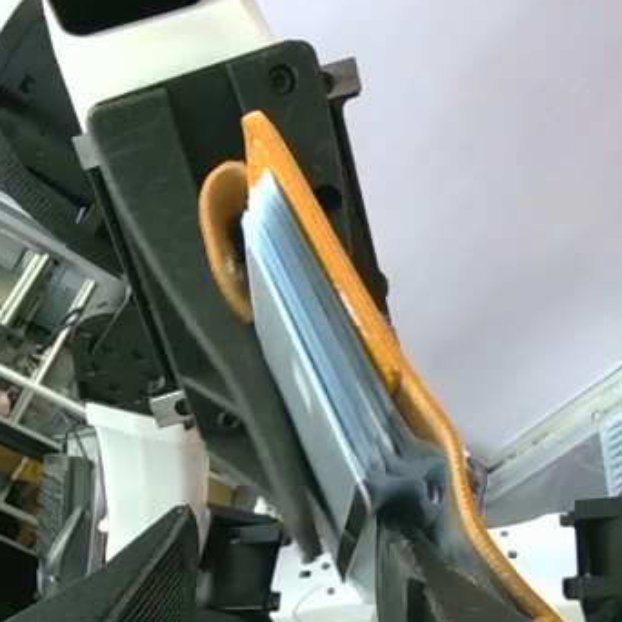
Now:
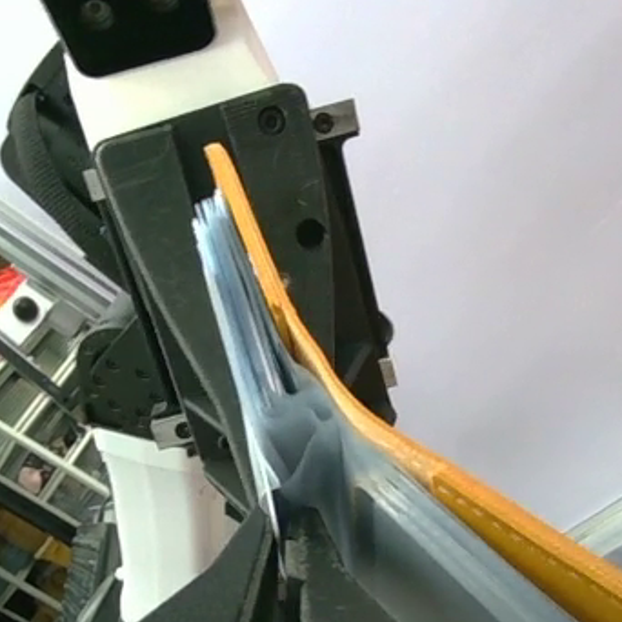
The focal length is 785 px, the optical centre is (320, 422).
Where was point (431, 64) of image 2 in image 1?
out of view
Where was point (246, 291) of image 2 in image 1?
moved
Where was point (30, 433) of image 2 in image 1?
out of view
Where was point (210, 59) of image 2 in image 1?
moved
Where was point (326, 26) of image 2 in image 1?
out of view
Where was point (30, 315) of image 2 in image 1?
out of view
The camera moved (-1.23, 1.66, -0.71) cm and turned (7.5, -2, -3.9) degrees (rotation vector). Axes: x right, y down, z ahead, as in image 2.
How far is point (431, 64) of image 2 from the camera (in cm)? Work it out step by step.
In image 1: out of view, so can't triangulate
Depth by eye ≈ 56.4 cm
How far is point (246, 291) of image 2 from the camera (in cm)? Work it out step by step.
In image 1: it moved, so can't triangulate
Depth by eye ≈ 15.3 cm
